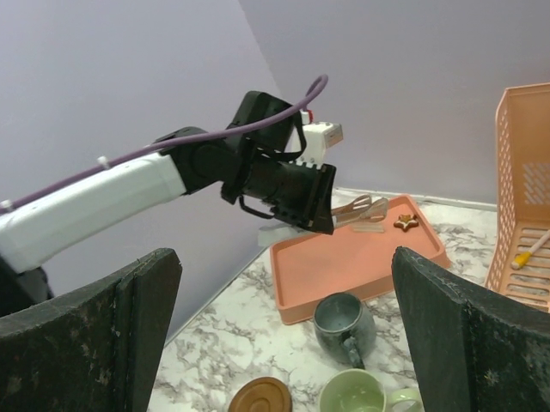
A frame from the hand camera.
**Question:** Cropping away the lower part of the picture bit by bit, which of the grey-blue mug seen at 344,322 or the pale green mug seen at 354,392 is the last to remain?
**Answer:** the grey-blue mug

**Question:** Picture a shutter sliding down over the image from the top. Which gets covered first: the grey-blue mug seen at 344,322 or the pale green mug seen at 354,392?
**Answer:** the grey-blue mug

